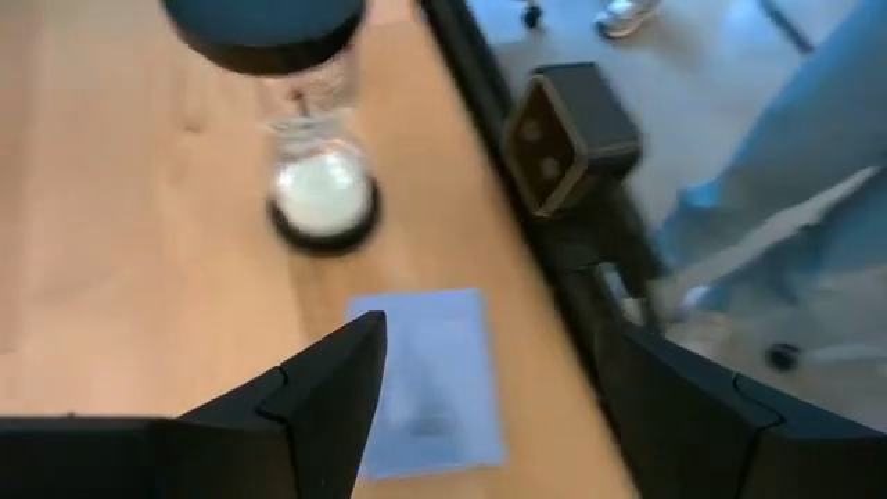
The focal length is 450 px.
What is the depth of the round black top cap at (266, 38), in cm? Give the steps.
Actual span ≈ 3.7 cm
Edge pixels: (182, 38), (351, 38)
Span in the image = 351 - 182 = 169 px
Distance = focal length · actual span / span in the image = 450 · 3.7 / 169 = 9.9 cm
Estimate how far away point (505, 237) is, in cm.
19.6
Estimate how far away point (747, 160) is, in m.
0.71
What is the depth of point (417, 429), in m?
0.13
